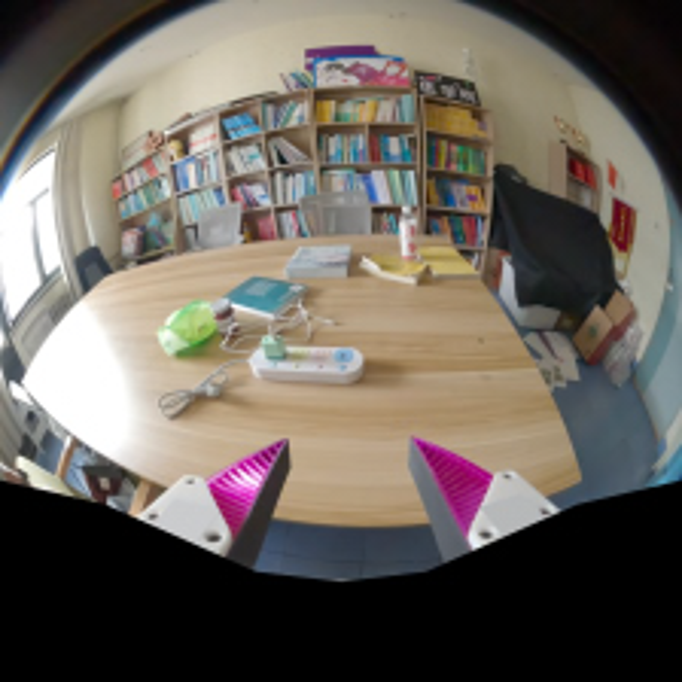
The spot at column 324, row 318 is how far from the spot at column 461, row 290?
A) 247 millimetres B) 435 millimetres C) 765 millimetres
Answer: B
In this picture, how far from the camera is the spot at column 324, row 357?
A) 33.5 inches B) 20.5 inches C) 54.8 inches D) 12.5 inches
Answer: B
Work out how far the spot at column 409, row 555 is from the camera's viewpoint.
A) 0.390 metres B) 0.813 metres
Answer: B
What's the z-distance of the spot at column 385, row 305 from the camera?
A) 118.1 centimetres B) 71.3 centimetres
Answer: B
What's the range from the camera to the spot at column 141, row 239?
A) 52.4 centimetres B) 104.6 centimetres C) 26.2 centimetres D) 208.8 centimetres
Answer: D
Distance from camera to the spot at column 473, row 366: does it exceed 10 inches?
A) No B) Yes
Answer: B
